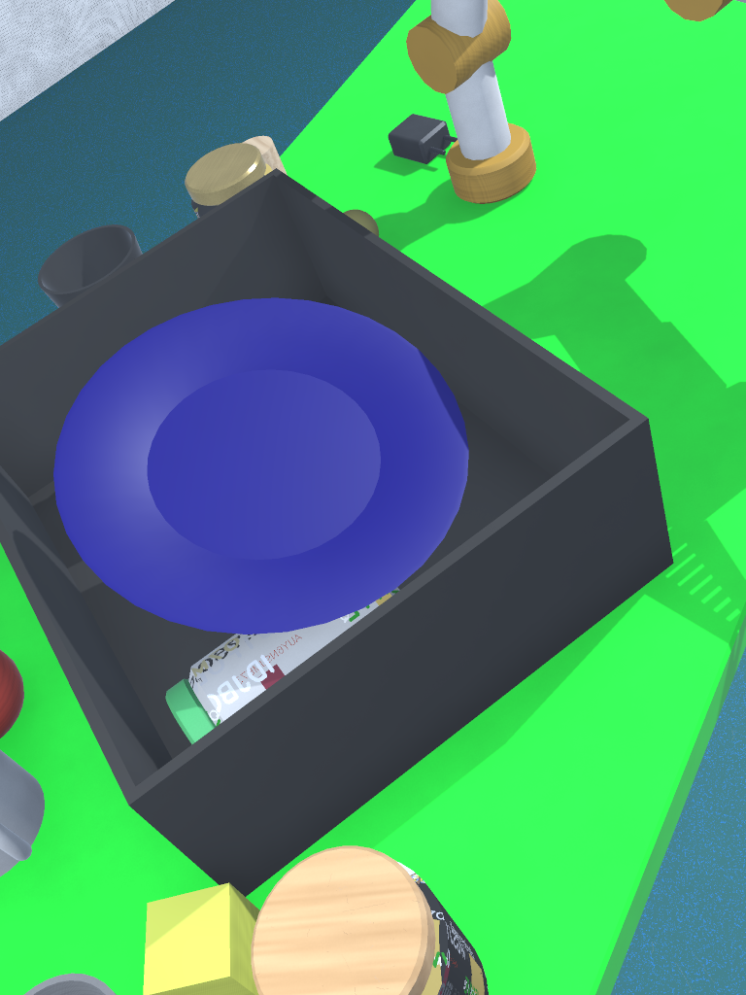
Please report the distance between the lens and the plate at (260, 465). (Unit: inches) Answer in a sentence. Answer: The scene depth at the plate at (260, 465) is 23 inches.
How far from the camera would you say the point at (53, 958) is? (Unit: inches) Answer in a sentence. Answer: Along the camera's viewing axis, the point at (53, 958) is 22 inches out.
I'm wondering how far the plate at (260, 465) is from the plug at (420, 138). (Unit: inches) Answer in a sentence. Answer: The direct distance between the plug at (420, 138) and the plate at (260, 465) works out to 18 inches.
Measure the point at (218, 428) to the point at (460, 56), straight line. (Unit: inches) Answer in a sentence. Answer: The point at (218, 428) and the point at (460, 56) are 14 inches apart.
For this image, is the camera closer to the plug at (420, 138) or not, when compared with the point at (460, 56)? Answer: no
How far off is the point at (584, 632) from whoever took this picture? (Unit: inches) Answer in a sentence. Answer: The camera is separated from the point at (584, 632) by 23 inches.
